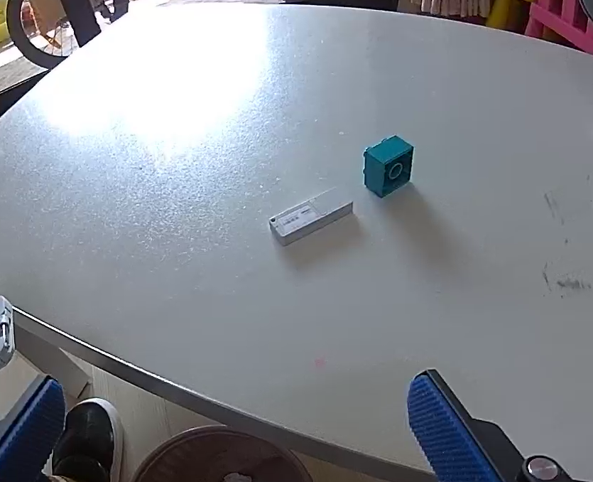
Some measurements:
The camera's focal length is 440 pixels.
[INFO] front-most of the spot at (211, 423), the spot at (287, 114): spot at (287, 114)
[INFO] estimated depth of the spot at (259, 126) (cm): 38
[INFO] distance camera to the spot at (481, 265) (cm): 27
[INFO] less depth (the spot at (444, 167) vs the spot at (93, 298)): spot at (93, 298)
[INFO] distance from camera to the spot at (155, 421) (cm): 65
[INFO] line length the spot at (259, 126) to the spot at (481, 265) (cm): 22
